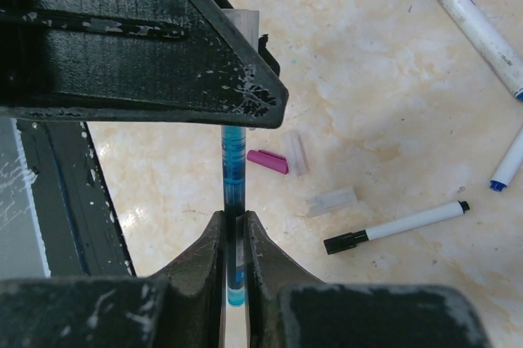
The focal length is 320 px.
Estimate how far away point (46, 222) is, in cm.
40.8
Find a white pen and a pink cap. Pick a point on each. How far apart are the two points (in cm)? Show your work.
White pen: pixel (344, 242), depth: about 24.3 cm
Pink cap: pixel (272, 161), depth: about 28.4 cm
Difference across the image: about 8.4 cm
Depth difference = 28.4 - 24.3 = 4.1 cm
Straight-line distance = sqrt(difference across the image^2 + depth difference^2) = sqrt(8.4^2 + 4.1^2) = 9.3 cm
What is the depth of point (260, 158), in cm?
28.9
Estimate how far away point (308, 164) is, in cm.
27.9
